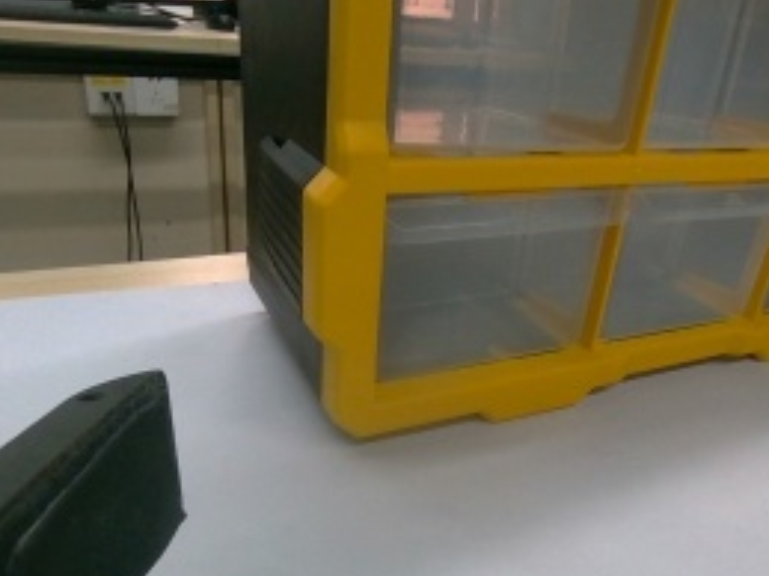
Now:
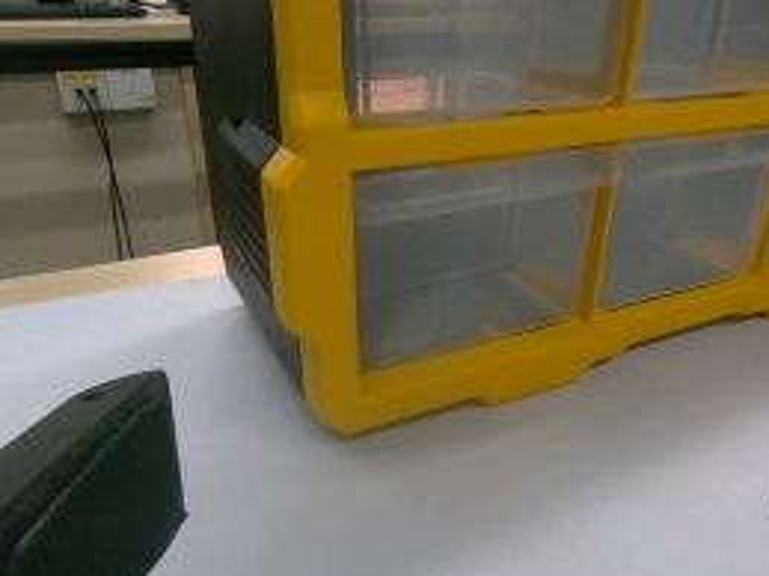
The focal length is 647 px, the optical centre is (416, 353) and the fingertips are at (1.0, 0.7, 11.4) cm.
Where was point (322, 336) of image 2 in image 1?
[344, 344]
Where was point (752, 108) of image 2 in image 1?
[754, 164]
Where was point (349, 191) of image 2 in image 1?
[382, 213]
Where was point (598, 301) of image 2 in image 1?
[599, 332]
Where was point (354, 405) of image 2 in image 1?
[368, 410]
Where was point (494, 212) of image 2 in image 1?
[508, 242]
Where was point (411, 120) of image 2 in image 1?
[439, 152]
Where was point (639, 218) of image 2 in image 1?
[643, 258]
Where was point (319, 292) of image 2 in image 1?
[346, 302]
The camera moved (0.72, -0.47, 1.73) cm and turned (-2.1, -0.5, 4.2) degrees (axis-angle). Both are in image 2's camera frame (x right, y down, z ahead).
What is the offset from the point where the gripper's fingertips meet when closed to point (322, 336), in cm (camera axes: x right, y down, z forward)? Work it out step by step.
Same point in image 1: (344, 344)
Lens distortion: small
Without the rotation = (344, 344) rotated by (2.1, 0.5, -4.2) degrees = (348, 325)
Disparity in x = 348 − 322 = 26 px
Pixels from centre = 348 − 416 = -68 px
Depth = (focal length × move right − pixels from centre × move ahead) / disparity = (647 × 0.72 − (-68) × 1.73) / 26 = (465.84 − (-117.64)) / 26 = 583.48 / 26 = 22.4 cm
Right of the camera = (x − centre x) × depth / focal length = (322 − 416) × 22.4 / 647 = -3.3 cm
Down from the camera = (y − centre y) × depth / focal length = (336 − 353) × 22.4 / 647 = -0.6 cm
From the fingertips = (right, down, depth) − fingertips = (-3.3, -0.6, 22.4) − (1.0, 0.7, 11.4) = (-4.3, -1.3, 11.0) cm
If I closed now, would that point be between the fingertips? no
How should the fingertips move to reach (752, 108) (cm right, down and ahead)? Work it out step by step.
Same point in image 1: (754, 164)
Lens distortion: small
Without the rotation = (754, 164) rotated by (2.1, 0.5, -4.2) degrees = (750, 112)
Disparity in y = 112 − 108 = 4 px, too small to triangulate
Estimated depth ≈ 28.1 cm
Right of the camera ≈ 14.7 cm
Down from the camera ≈ -10.8 cm
From the fingertips = (right, down, depth) − fingertips = (14.7, -10.8, 28.1) − (1.0, 0.7, 11.4) = (13.7, -11.5, 16.7) cm
If I closed now, would that point be between the fingertips? no
